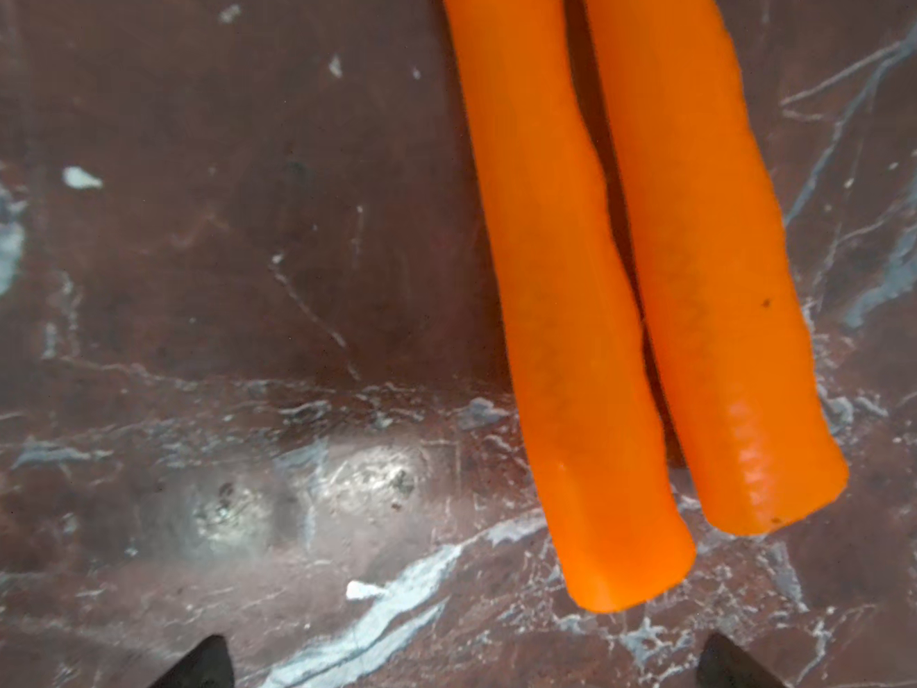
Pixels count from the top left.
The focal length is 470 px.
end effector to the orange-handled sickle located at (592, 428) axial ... 1.6 cm
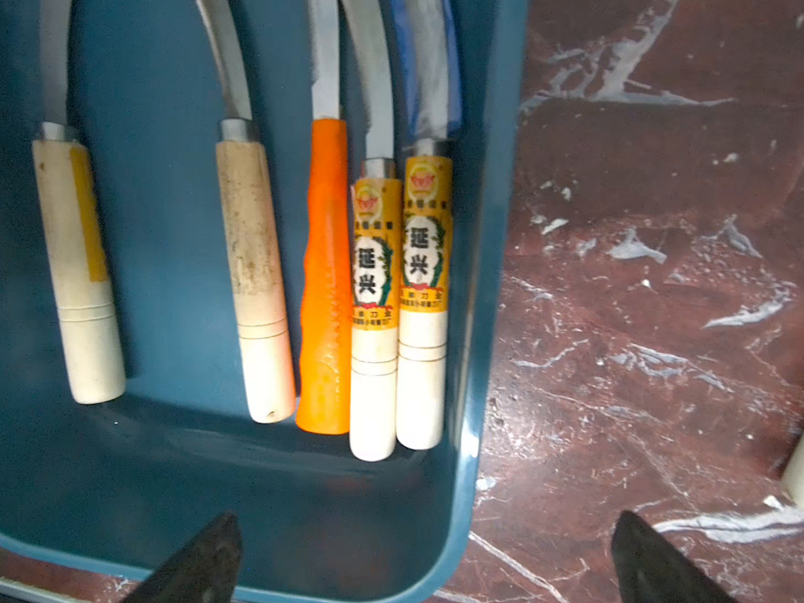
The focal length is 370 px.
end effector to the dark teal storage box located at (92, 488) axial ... 7.5 cm
